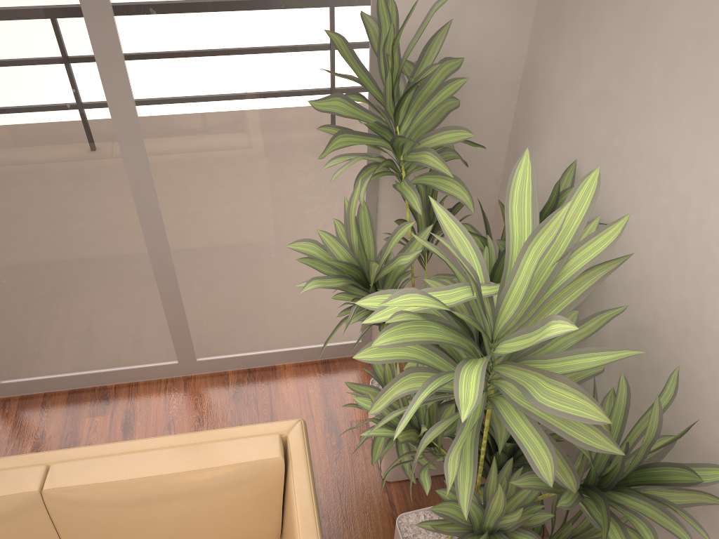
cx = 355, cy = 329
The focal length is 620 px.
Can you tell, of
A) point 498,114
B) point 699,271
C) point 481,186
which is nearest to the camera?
point 699,271

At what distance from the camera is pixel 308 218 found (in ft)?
9.51

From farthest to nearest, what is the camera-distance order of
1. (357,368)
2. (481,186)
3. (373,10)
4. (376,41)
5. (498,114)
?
(357,368)
(481,186)
(498,114)
(373,10)
(376,41)

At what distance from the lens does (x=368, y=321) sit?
126 cm

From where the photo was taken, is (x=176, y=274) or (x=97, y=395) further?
(x=97, y=395)

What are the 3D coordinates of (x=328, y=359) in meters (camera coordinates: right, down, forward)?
(-0.16, 0.17, 3.60)

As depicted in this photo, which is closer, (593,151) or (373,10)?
(593,151)

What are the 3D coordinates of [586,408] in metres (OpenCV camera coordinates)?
(0.42, 0.14, 1.13)

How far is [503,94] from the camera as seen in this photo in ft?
8.67

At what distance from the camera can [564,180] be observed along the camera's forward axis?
7.17 feet

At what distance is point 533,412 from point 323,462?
6.34 ft

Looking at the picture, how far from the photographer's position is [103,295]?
3.00 m

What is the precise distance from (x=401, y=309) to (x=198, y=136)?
5.34ft

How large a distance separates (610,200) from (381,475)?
1671 millimetres

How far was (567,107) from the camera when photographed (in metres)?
2.26

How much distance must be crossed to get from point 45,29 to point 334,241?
1.28 metres

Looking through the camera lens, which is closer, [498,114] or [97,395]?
[498,114]

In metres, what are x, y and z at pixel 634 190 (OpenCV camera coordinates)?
(0.86, -0.43, 1.92)

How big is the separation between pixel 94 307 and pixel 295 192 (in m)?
1.16

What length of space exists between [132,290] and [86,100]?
0.94 meters

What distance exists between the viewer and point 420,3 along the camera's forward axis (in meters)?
2.33

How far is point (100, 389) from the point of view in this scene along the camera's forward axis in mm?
3418

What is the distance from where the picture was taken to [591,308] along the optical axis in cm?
225
